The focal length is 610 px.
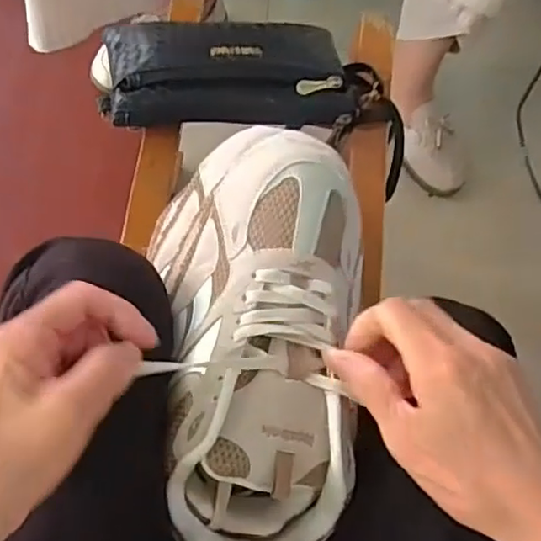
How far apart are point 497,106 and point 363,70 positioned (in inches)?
18.72

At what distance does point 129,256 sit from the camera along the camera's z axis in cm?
37.4

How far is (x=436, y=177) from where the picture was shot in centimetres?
95.5

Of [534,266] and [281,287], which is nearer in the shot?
[281,287]

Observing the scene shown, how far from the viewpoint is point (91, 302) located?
0.28 meters

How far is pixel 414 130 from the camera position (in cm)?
95.1

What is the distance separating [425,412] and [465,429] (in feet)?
0.07

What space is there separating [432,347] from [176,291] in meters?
0.17

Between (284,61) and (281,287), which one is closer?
(281,287)

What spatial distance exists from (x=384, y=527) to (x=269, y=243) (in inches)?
7.10

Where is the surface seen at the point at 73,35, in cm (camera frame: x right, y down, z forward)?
(-26.4, -31.2, 80.6)

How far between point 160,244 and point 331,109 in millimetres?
199

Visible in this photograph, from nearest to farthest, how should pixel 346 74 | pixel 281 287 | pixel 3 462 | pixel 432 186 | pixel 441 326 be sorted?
1. pixel 3 462
2. pixel 441 326
3. pixel 281 287
4. pixel 346 74
5. pixel 432 186

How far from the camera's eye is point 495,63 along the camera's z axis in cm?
97.6

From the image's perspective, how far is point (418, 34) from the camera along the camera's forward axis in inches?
34.91

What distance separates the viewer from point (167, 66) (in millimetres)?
509

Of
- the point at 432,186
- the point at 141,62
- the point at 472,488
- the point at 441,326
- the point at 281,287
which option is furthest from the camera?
the point at 432,186

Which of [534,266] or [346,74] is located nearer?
[346,74]

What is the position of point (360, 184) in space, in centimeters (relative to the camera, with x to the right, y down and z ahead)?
(7.6, -7.4, 56.1)

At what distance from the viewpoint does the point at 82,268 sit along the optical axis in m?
0.35

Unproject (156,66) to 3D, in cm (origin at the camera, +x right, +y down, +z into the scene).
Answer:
(-9.6, -16.9, 50.9)

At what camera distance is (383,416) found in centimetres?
31.5

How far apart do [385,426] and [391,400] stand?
13 millimetres
